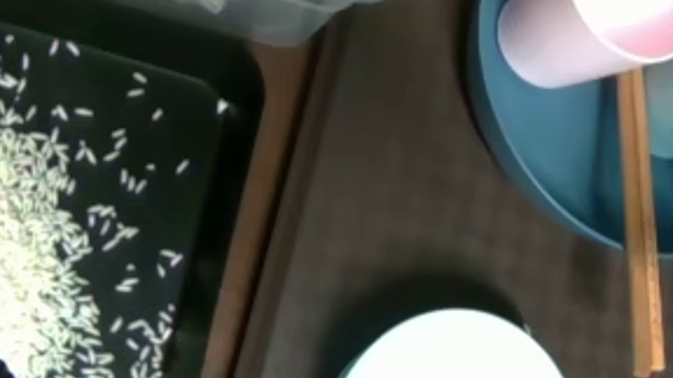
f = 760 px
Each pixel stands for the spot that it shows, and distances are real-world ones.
- point x=578, y=369 to point x=199, y=71 straight line: 0.245 m
- estimated depth of point x=340, y=150: 0.374 m
- camera range to point x=47, y=73: 0.335 m
- closer: point x=232, y=229 or point x=578, y=369: point x=232, y=229
- point x=340, y=150 to point x=40, y=337 dist: 0.155 m
- lens-to-point x=361, y=178 distance: 0.375 m
- point x=40, y=337 depth from viewpoint: 0.319 m
- point x=199, y=71 depth from viewpoint: 0.354 m
